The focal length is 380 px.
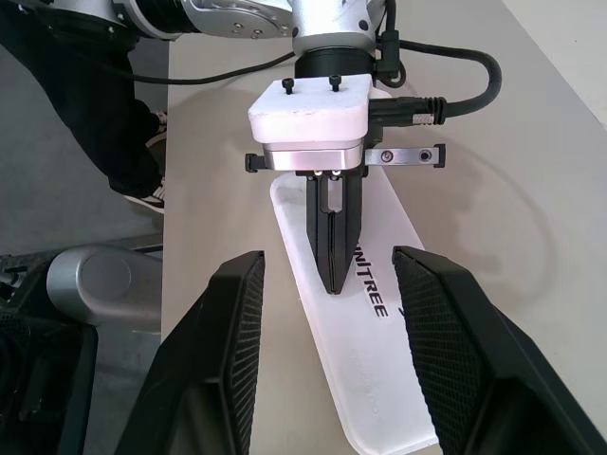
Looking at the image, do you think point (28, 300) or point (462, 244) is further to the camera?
point (28, 300)

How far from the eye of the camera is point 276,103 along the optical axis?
0.160 meters

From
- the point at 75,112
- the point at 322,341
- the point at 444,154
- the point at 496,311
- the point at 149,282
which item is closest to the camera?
the point at 496,311

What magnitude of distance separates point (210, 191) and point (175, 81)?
130 mm

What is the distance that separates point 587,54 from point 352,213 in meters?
0.321

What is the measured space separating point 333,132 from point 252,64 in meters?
0.251

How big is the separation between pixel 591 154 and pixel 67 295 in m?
0.491

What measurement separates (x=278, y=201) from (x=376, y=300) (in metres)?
0.102

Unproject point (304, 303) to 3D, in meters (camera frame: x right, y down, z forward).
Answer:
(0.004, 0.051, 0.253)

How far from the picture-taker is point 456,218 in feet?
0.922

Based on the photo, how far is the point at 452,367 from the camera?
68 millimetres

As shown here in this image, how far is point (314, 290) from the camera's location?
0.254 meters

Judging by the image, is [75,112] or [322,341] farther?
[75,112]

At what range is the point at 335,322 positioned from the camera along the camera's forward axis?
244 mm

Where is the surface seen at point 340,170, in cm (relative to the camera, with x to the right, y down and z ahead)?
(1.9, -2.6, 17.2)

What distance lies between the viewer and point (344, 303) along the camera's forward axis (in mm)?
249

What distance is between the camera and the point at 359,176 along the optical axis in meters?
0.206

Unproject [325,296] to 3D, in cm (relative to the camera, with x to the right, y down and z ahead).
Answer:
(1.8, 4.6, 25.2)

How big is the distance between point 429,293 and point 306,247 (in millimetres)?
189

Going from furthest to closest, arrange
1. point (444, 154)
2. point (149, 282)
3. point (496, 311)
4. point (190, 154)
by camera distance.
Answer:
point (149, 282), point (190, 154), point (444, 154), point (496, 311)

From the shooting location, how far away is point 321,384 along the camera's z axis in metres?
0.233

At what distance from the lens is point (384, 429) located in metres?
0.217

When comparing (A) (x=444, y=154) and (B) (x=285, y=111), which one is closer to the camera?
(B) (x=285, y=111)
